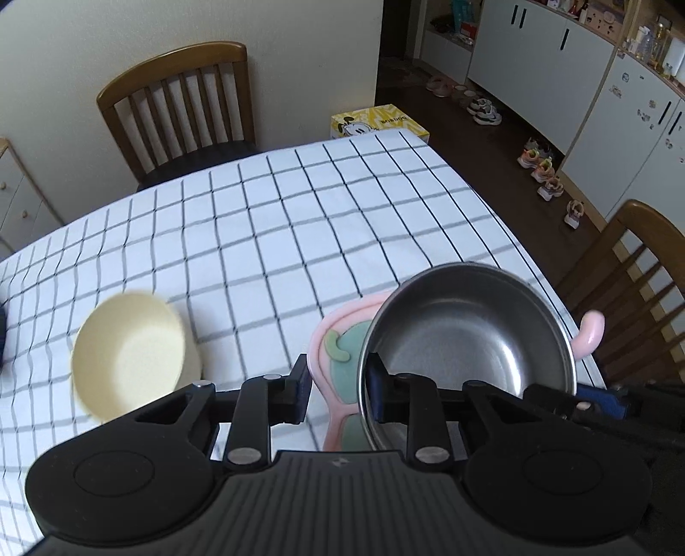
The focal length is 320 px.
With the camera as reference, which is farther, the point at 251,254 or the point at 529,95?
the point at 529,95

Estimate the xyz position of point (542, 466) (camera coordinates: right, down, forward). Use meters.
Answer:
(0.042, 0.038, 0.049)

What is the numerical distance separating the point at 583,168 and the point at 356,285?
5.969 feet

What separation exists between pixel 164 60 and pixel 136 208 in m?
0.633

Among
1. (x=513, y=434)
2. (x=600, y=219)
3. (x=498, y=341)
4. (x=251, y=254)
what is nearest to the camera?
(x=513, y=434)

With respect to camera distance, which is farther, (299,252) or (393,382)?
(299,252)

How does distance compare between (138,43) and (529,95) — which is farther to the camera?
(529,95)

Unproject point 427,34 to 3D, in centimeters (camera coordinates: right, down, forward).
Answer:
(73.5, -208.7, 200.5)

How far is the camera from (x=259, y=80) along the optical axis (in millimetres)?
829

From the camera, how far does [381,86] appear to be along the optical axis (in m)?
2.014

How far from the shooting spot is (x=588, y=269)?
0.536m

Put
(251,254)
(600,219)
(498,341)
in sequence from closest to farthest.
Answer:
(498,341) → (251,254) → (600,219)

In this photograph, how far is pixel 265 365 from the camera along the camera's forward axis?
253 mm

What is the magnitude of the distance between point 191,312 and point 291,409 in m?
0.217

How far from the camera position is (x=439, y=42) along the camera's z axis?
1.936 meters

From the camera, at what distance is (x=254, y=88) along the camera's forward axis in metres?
0.846

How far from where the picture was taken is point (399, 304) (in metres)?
0.157

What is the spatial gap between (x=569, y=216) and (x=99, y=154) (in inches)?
81.53

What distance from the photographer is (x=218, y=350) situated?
0.843 feet

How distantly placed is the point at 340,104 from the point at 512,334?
1090 millimetres

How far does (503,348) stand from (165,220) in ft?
1.173

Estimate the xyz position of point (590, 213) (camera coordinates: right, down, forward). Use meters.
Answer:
(1.426, -0.403, 1.376)

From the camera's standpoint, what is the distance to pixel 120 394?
225mm
